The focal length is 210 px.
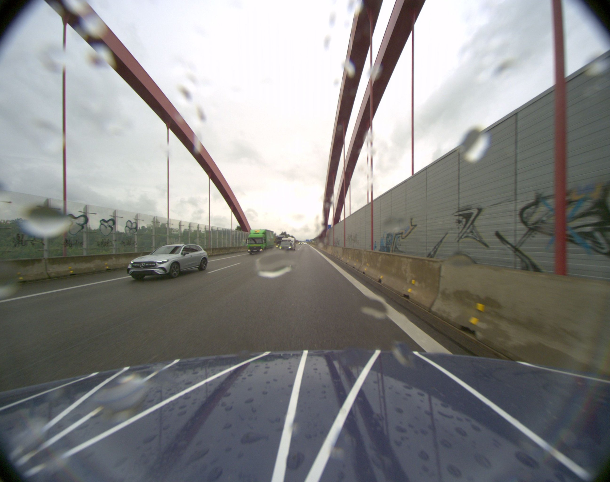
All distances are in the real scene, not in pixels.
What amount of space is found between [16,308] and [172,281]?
4.32 meters

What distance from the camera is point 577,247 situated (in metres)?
4.04

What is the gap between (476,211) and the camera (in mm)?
6435

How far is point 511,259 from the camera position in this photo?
538 cm

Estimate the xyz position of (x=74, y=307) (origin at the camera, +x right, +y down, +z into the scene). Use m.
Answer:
(-6.58, 1.83, 6.07)

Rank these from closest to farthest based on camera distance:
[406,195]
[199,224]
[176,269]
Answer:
[176,269], [406,195], [199,224]

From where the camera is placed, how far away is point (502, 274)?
5616 mm

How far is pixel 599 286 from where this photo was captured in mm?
3712

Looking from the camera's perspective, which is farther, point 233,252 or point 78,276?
point 233,252

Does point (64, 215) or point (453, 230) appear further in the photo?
point (64, 215)

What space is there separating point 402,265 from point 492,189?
10.9 ft

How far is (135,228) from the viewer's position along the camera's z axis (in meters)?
17.1

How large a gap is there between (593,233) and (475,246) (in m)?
2.97

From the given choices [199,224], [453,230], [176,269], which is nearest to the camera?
[453,230]

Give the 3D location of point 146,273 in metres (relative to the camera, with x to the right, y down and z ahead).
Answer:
(-7.06, 1.33, 9.49)

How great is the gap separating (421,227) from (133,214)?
20.1 metres

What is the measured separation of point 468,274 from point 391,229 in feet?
21.9

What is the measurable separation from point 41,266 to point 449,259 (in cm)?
1795

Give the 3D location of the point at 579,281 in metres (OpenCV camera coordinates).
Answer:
(5.13, 0.71, 4.01)

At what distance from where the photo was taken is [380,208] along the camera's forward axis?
15.2m

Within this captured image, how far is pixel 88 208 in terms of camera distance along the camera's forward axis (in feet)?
44.1

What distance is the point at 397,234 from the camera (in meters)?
12.3
